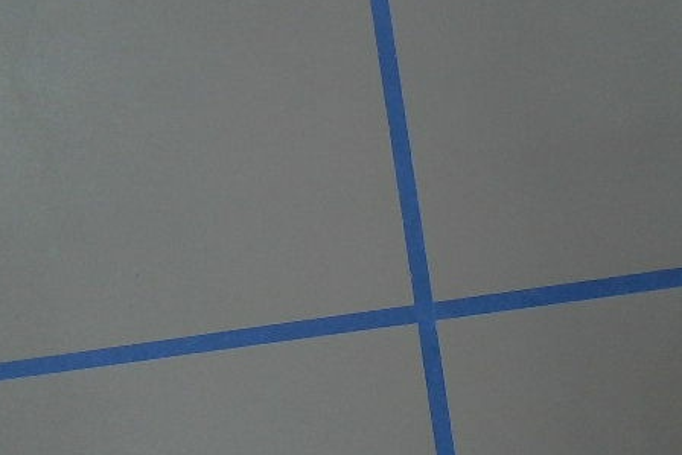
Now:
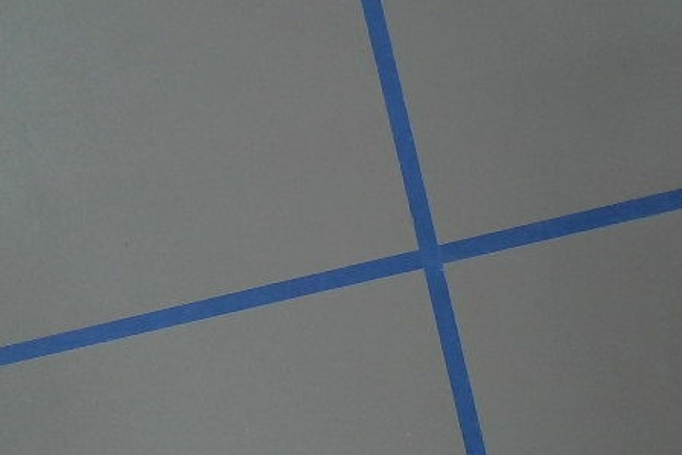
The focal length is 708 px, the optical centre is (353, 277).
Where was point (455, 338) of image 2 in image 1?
[442, 392]
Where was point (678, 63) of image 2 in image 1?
[675, 149]
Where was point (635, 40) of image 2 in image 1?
[636, 124]
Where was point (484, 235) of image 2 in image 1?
[478, 296]
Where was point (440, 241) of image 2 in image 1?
[435, 298]
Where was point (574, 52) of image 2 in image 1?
[577, 131]
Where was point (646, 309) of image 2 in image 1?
[626, 381]
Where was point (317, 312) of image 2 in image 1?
[312, 356]
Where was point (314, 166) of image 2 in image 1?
[322, 216]
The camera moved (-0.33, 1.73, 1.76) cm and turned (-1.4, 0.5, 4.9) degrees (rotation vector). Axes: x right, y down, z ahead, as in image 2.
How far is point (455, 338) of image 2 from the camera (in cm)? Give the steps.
Same point in image 1: (442, 392)
Lens distortion: small
Corrected for the turn = (442, 392) rotated by (1.4, -0.5, -4.9) degrees = (444, 367)
Parallax in y = 367 - 338 = 29 px
Pixels from centre = 367 - 277 = 90 px
Depth = (focal length * move down - pixels from centre * move ahead) / parallax = (708 * 1.73 - 90 * 1.76) / 29 = (1224.84 - 158.4) / 29 = 1066.44 / 29 = 36.8 cm
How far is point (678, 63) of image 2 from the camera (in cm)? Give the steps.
Same point in image 1: (675, 149)
Lens distortion: small
Corrected for the turn = (675, 149) rotated by (1.4, -0.5, -4.9) degrees = (656, 105)
Parallax in y = 105 - 63 = 42 px
Pixels from centre = 105 - 277 = -172 px
Depth = (focal length * move down - pixels from centre * move ahead) / parallax = (708 * 1.73 - (-172) * 1.76) / 42 = (1224.84 - (-302.72)) / 42 = 1527.56 / 42 = 36.4 cm
